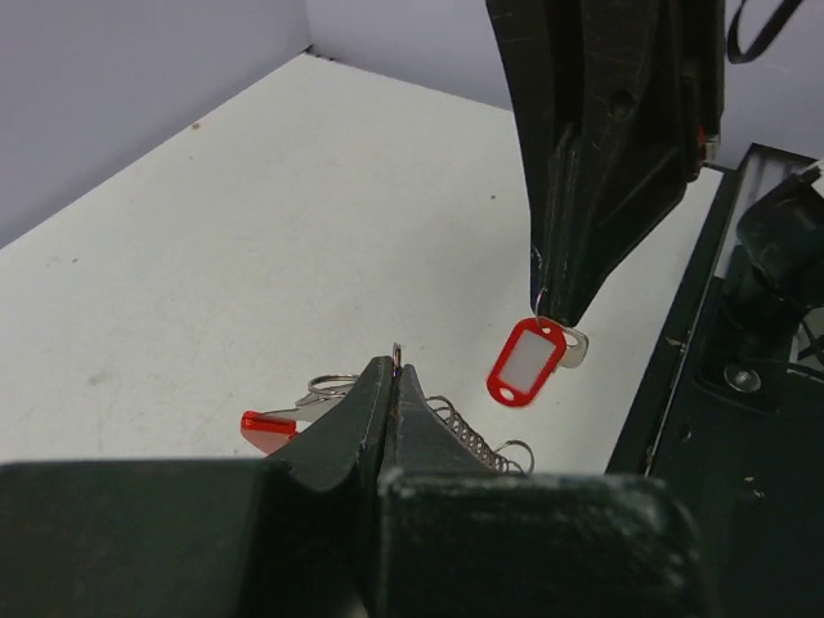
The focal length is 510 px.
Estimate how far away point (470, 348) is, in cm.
49.1
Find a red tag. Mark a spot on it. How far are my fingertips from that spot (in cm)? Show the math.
Where the fingertips would meet: at (392, 373), depth ≈ 14.9 cm
Red tag: at (533, 350), depth ≈ 20.9 cm
Ahead = object depth - fingertip depth = 20.9 - 14.9 = 6.0 cm
Right of the fingertips ≈ 5.6 cm
Down from the fingertips ≈ -0.2 cm
Straight-line distance = √(ahead² + right² + down²) = √(6.0² + 5.6² + (-0.2)²) = 8.2 cm
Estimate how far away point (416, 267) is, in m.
0.561
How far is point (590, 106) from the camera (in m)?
0.170
